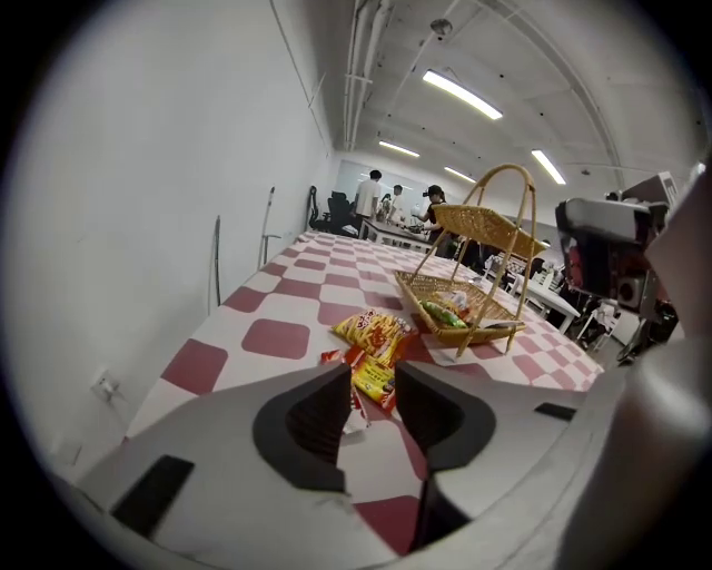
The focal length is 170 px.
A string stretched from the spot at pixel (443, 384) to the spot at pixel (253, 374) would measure 17.9 cm.
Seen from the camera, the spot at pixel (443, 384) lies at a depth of 6.3 cm.
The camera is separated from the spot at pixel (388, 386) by 16.3 cm.
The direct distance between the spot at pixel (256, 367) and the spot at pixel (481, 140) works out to 558.6 cm.
